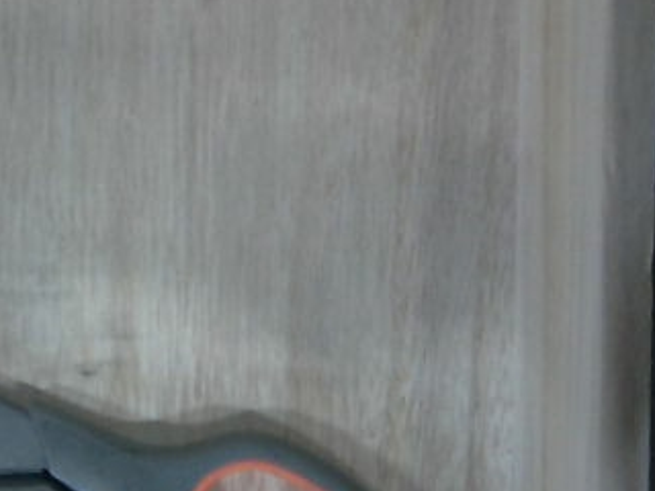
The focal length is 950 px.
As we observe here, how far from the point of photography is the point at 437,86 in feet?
0.69

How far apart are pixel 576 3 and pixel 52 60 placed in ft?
0.36

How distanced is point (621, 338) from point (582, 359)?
0.01 m

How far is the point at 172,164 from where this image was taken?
20.6 cm

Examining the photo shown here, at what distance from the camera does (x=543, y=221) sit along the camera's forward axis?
198 millimetres

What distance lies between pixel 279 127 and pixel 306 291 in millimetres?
37

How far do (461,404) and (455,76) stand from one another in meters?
0.07

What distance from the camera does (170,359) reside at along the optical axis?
0.682 feet

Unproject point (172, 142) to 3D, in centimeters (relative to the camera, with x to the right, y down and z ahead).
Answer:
(-3.4, -2.3, 20.5)

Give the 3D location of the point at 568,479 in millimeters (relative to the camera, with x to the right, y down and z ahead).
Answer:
(46, 45, 184)

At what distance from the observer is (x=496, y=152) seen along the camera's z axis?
21.4 centimetres

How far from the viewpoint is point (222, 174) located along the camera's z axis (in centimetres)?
20.7

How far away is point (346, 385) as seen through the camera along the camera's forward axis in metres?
0.21

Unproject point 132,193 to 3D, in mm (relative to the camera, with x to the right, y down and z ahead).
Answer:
(-43, -11, 205)

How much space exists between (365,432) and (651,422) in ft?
0.22

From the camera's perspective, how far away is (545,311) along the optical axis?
0.20 meters

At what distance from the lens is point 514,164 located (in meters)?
0.21
